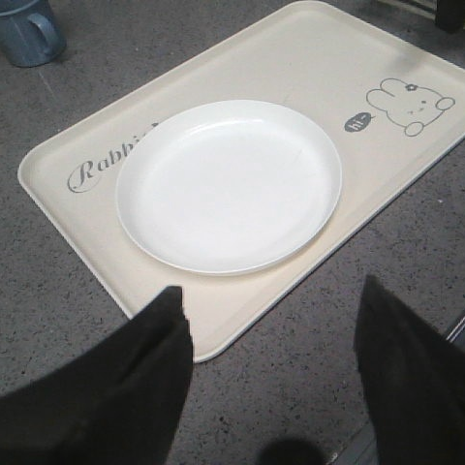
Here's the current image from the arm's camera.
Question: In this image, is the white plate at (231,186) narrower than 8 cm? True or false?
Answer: false

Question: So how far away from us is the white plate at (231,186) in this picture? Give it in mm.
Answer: about 401 mm

